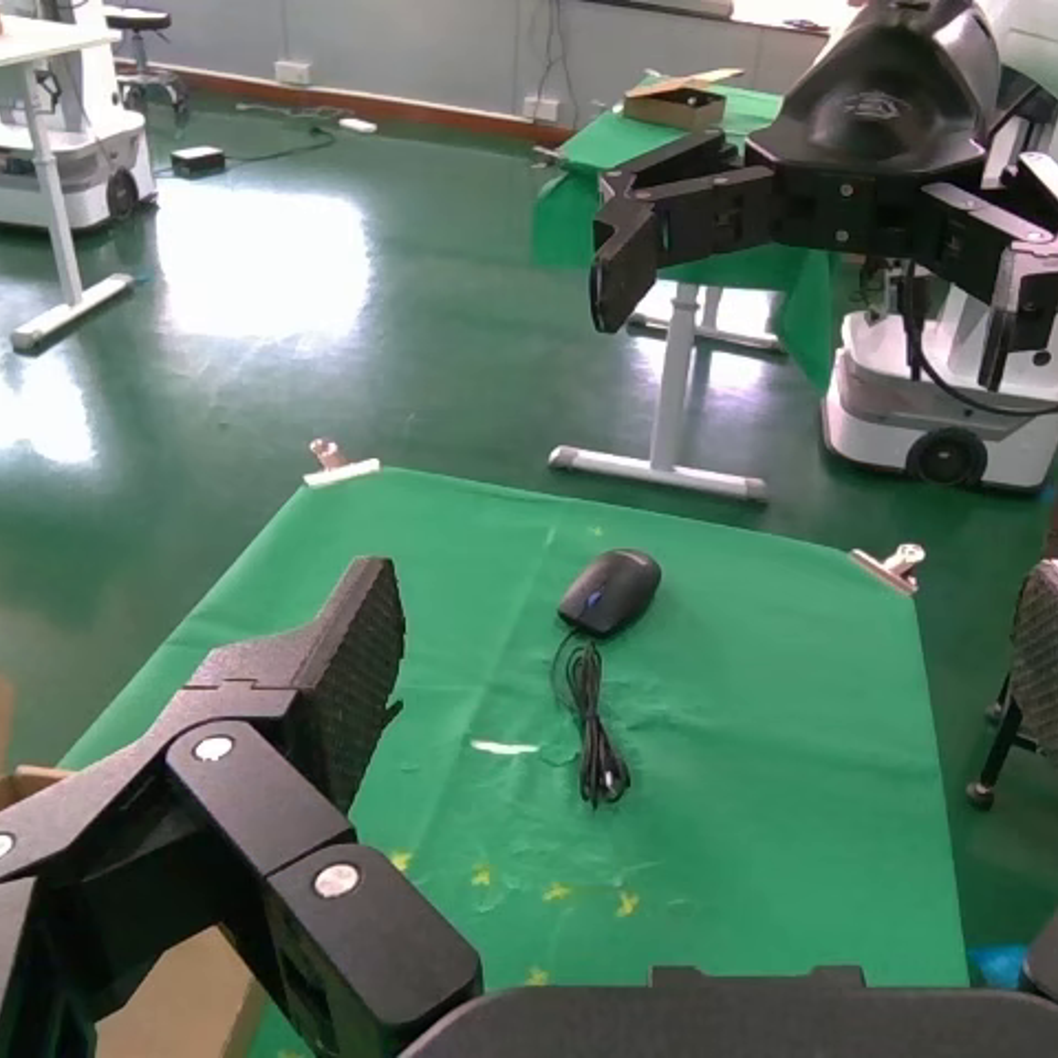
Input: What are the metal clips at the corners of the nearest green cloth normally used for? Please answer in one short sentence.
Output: Such clips are normally used to hold sheets of material together or fasten them in place.
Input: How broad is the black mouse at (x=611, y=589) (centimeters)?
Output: Just about 6.2 cm.
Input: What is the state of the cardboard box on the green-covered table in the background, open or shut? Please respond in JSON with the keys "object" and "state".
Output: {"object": "cardboard box", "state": "open"}
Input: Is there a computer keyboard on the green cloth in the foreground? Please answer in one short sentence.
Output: No, there is no keyboard on the green cloth in the foreground.
